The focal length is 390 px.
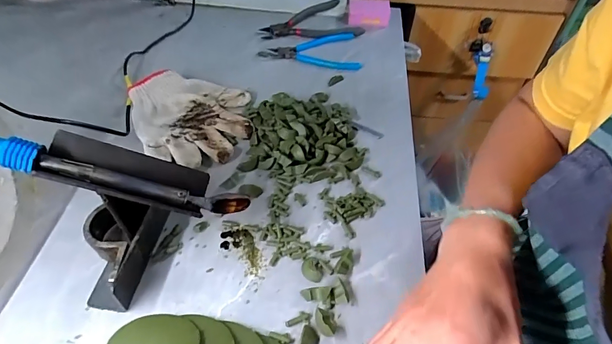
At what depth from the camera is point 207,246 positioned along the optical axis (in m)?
0.399

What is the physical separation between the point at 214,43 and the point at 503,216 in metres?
0.532

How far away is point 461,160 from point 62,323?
0.936 m

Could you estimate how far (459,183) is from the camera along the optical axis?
1068 mm

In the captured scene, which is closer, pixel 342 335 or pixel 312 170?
pixel 342 335

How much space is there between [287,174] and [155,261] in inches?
6.71

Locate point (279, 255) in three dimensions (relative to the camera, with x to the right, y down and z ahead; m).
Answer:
(-0.027, 0.084, 0.388)

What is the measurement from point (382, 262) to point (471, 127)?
0.719 metres

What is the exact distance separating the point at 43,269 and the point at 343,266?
301 millimetres

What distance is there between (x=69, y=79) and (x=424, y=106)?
0.779 metres

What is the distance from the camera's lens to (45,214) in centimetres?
42.2

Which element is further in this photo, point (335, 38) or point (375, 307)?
point (335, 38)

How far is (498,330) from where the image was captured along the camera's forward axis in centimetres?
24.5

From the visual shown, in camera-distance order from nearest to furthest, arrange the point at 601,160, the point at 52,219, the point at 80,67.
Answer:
the point at 601,160 < the point at 52,219 < the point at 80,67

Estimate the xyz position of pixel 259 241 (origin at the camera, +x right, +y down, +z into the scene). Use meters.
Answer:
(-0.048, 0.072, 0.399)

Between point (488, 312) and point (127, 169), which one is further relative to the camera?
point (127, 169)

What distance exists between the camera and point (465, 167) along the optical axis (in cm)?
103.0

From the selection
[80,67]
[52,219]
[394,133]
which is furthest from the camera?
[80,67]

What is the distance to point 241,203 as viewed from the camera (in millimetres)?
361

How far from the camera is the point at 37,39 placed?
730mm

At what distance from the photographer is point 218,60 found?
63.0cm

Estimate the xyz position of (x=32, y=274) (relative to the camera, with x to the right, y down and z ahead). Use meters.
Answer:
(-0.273, 0.102, 0.388)

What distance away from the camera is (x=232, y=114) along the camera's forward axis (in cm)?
53.4
